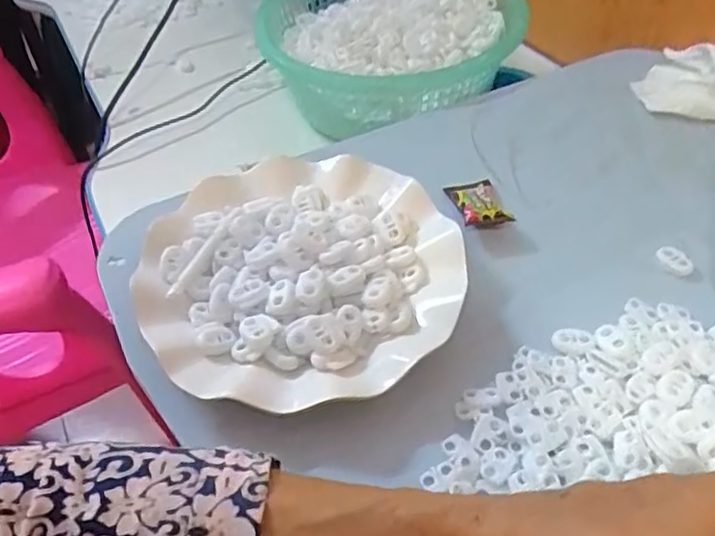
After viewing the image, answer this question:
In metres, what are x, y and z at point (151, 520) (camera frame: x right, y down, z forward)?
(-0.078, 0.095, 0.244)

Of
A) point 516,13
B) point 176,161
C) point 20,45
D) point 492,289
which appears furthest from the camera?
point 20,45

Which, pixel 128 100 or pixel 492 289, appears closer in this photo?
pixel 492 289

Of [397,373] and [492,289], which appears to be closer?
[397,373]

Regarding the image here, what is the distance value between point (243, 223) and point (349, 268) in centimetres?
7.5

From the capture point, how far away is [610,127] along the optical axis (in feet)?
1.639

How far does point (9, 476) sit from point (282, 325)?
142 mm

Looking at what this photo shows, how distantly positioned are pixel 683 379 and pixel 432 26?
40.5cm

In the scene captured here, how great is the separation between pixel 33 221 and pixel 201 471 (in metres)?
0.875

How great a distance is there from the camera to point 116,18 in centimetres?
85.0

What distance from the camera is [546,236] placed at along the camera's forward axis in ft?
1.374

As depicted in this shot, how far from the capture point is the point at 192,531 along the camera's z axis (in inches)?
9.43

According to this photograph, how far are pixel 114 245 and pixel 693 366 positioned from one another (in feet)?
1.132

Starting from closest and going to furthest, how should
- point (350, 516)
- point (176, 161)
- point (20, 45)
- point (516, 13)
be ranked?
point (350, 516)
point (516, 13)
point (176, 161)
point (20, 45)

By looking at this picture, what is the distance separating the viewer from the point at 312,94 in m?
0.567

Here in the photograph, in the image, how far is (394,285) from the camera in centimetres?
36.4

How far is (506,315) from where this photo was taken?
37.2 centimetres

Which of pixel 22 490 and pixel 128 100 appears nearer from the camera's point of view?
pixel 22 490

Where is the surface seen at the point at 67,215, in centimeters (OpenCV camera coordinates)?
(-44.9, -8.1, 99.8)

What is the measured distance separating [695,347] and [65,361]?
581 millimetres

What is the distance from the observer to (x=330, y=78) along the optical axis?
536 mm

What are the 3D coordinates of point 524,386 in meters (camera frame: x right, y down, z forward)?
(0.085, 0.060, 0.336)

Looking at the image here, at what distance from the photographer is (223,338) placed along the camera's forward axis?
34.4 cm
